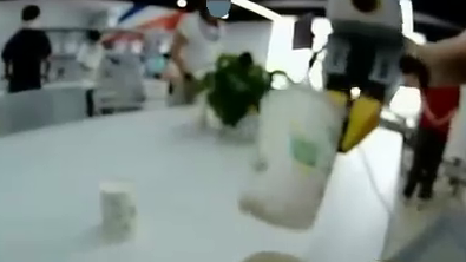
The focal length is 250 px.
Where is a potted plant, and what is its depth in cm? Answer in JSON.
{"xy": [234, 89], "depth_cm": 79.7}
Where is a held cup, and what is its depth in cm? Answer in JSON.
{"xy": [293, 159], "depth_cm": 15.2}
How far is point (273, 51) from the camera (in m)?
5.640
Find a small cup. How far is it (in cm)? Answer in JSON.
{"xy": [119, 207], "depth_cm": 35.5}
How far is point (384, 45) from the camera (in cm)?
18.6
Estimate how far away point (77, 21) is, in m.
3.881
